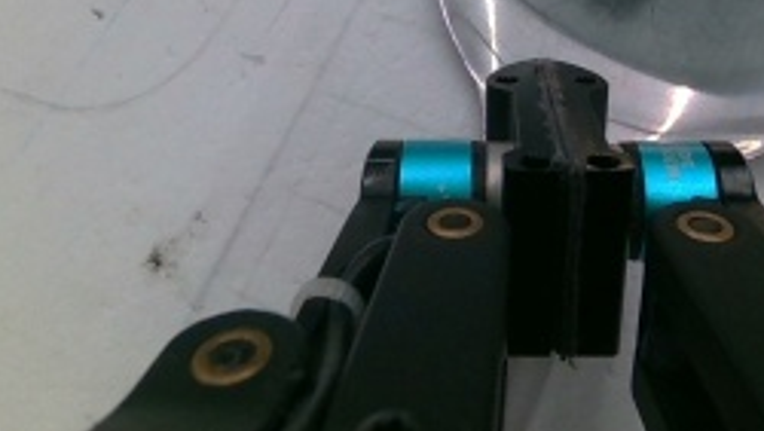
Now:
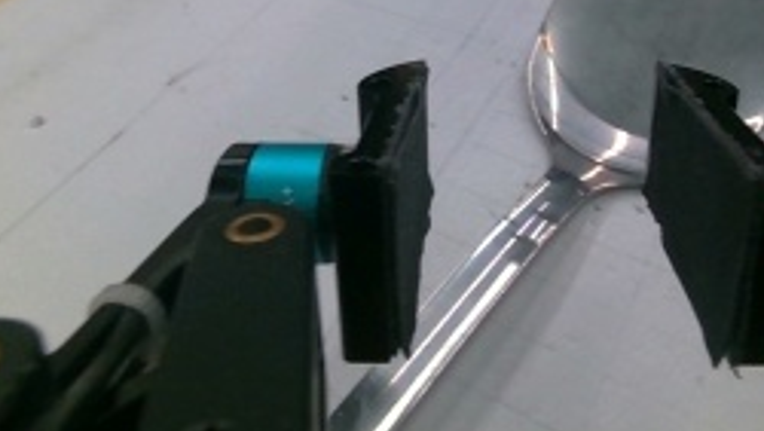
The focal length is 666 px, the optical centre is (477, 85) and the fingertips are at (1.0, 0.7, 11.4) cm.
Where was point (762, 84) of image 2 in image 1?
out of view
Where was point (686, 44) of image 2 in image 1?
out of view
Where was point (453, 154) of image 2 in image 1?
[298, 115]
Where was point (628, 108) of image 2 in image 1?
out of view
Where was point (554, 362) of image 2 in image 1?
out of view
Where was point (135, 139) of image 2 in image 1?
out of view
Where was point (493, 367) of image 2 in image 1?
out of view
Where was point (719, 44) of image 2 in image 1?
out of view
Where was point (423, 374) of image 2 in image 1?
out of view
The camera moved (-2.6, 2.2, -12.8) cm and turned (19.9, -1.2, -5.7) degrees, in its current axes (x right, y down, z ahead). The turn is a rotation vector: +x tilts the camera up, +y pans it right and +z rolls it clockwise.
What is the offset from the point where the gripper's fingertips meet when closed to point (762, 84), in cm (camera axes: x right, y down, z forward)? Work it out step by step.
Same point in image 1: out of view, so can't triangulate
Depth ≈ 23.2 cm
Right of the camera = (x - centre x) · depth / focal length = (762 - 477) · 23.2 / 666 = 9.9 cm
Down from the camera = (y - centre y) · depth / focal length = (84 - 85) · 23.2 / 666 = 0.0 cm
Offset = (right, down, depth) - fingertips = (9.9, 0.0, 23.2) - (1.0, 0.7, 11.4) = (8.9, -0.7, 11.8) cm
If I closed now, would that point be between the fingertips? no
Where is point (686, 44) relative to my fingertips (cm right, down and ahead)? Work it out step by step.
Same point in image 1: out of view, so can't triangulate
Depth ≈ 24.2 cm
Right of the camera = (x - centre x) · depth / focal length = (686 - 477) · 24.2 / 666 = 7.6 cm
Down from the camera = (y - centre y) · depth / focal length = (44 - 85) · 24.2 / 666 = -1.5 cm
Offset = (right, down, depth) - fingertips = (7.6, -1.5, 24.2) - (1.0, 0.7, 11.4) = (6.6, -2.2, 12.8) cm
If I closed now, would that point be between the fingertips? no
